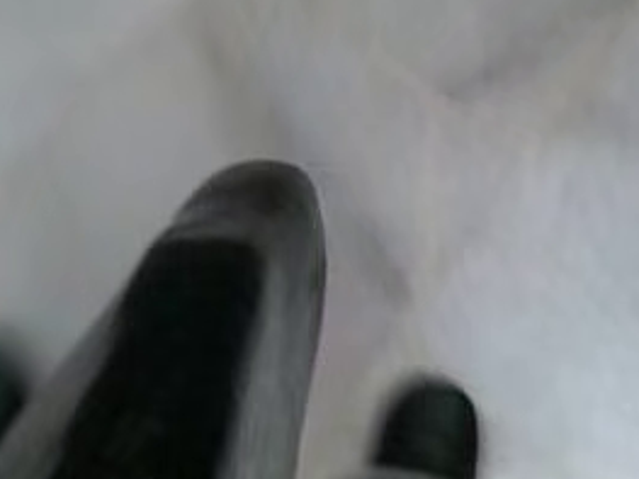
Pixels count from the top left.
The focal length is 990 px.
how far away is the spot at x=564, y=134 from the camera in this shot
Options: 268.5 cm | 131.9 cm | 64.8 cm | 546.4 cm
64.8 cm

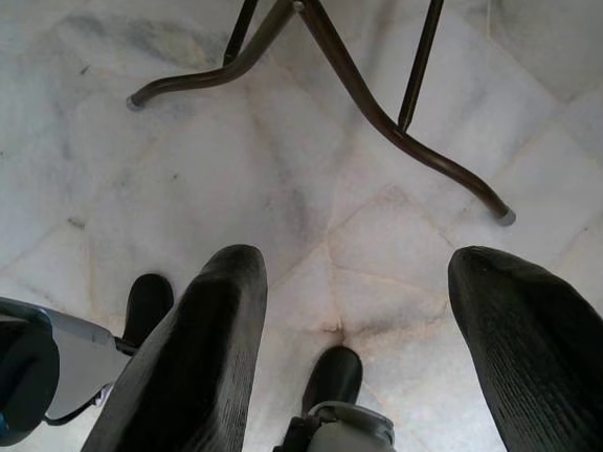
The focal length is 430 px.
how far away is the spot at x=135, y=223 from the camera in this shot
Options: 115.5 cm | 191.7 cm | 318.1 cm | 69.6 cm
69.6 cm

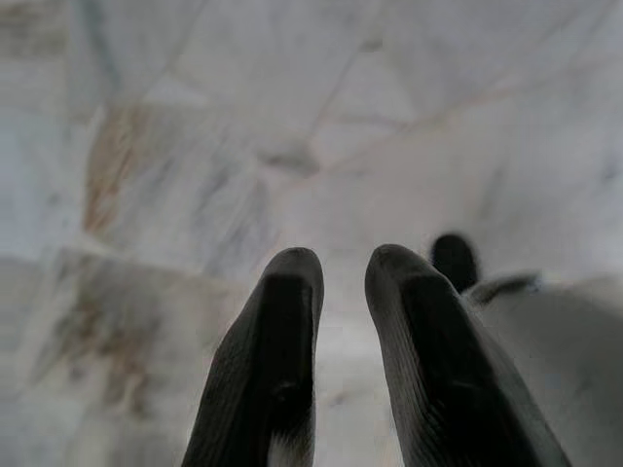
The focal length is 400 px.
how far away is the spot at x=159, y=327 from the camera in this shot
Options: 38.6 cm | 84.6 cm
84.6 cm

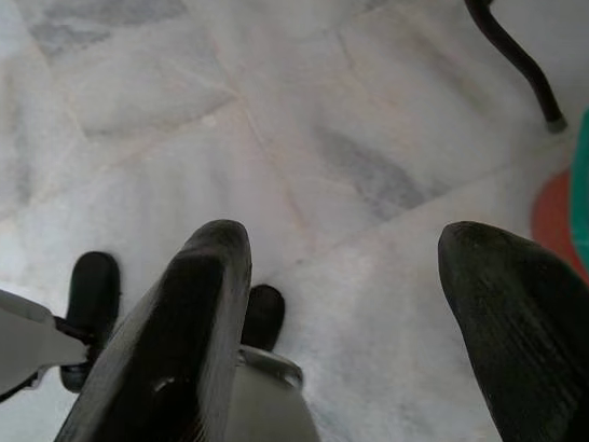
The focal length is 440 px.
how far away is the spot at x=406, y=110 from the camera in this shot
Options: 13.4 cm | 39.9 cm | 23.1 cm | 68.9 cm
68.9 cm

